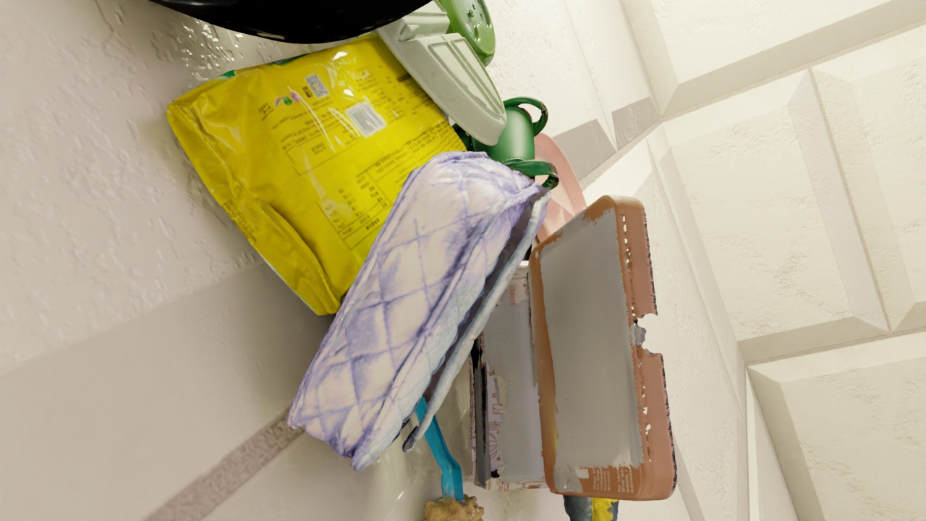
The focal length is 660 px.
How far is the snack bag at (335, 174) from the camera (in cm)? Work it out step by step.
Edges: (169, 105), (339, 308)
Physical size ≈ 18.8 cm
Size in the image = √((339 − 169)² + (308 − 105)²) = 265 px
Depth = focal length × physical size / size in the image = 660 × 18.8 / 265 = 46.8 cm
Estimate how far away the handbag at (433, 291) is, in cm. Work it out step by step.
Edges: (498, 162), (336, 453)
Physical size ≈ 20.6 cm
Size in the image = √((498 − 336)² + (453 − 162)²) = 333 px
Depth = focal length × physical size / size in the image = 660 × 20.6 / 333 = 40.8 cm
